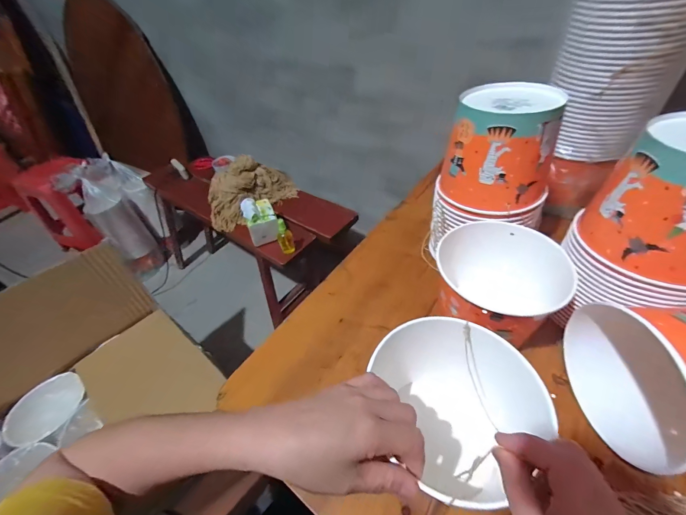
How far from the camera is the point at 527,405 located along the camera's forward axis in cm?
27.4

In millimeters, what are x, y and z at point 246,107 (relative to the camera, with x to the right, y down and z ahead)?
(-435, -672, 1330)

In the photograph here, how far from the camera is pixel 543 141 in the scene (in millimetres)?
377

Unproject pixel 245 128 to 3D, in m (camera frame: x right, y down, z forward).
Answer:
(-0.466, -0.615, 1.418)

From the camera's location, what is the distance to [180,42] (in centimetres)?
112.3

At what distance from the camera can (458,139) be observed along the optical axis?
0.425 m

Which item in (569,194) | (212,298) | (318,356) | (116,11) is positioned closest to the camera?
(318,356)

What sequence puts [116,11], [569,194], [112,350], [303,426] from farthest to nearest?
[116,11] > [112,350] > [569,194] > [303,426]

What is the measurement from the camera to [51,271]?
692mm

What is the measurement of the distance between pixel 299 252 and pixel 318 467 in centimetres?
79.9

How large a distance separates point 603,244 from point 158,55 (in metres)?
1.913

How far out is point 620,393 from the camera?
1.184 feet

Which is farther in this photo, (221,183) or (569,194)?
(221,183)

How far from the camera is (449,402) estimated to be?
38.2 centimetres

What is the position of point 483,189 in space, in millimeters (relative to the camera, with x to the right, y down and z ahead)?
(201, -98, 424)

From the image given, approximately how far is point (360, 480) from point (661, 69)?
26.04 inches

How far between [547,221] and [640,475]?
42.1 centimetres

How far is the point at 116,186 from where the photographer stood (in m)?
1.328

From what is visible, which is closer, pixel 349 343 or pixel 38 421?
pixel 349 343

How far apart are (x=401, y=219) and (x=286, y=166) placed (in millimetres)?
994

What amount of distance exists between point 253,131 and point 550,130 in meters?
1.339

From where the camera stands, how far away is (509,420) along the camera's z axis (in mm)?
279

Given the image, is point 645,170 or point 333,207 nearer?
point 645,170
